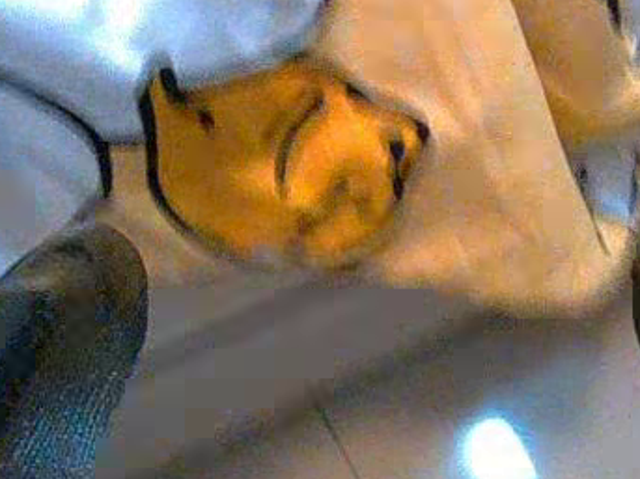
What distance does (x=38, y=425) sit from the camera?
0.071 metres

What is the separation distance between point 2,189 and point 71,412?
23.3cm

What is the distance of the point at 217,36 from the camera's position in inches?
11.70

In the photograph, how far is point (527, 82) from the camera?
13.54 inches

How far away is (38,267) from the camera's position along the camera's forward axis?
0.279 ft

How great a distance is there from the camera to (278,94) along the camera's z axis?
33.0 cm

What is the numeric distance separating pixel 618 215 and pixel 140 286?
573 millimetres

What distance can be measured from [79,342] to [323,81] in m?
0.269

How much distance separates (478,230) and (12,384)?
0.341 m

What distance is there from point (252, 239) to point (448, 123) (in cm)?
11.2

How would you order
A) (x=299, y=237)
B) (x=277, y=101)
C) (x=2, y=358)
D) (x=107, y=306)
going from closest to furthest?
(x=2, y=358), (x=107, y=306), (x=277, y=101), (x=299, y=237)

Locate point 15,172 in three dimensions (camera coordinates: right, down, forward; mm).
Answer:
(-115, -26, 287)

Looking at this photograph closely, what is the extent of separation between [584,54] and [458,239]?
4.46 inches

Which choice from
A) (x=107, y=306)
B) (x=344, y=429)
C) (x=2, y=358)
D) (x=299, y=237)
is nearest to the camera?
(x=2, y=358)

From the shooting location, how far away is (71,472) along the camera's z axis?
0.265ft

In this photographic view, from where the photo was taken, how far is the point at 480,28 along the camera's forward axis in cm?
32.1

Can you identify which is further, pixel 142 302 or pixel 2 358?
pixel 142 302

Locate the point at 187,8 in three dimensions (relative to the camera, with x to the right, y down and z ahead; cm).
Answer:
(-5.1, -8.9, 28.6)

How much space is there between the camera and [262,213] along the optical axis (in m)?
0.367

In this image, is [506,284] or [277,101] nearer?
[277,101]

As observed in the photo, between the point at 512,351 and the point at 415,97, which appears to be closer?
the point at 415,97

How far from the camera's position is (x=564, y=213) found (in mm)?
398

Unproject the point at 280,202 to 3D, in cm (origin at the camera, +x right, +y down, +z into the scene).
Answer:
(-1.9, -1.8, 36.6)
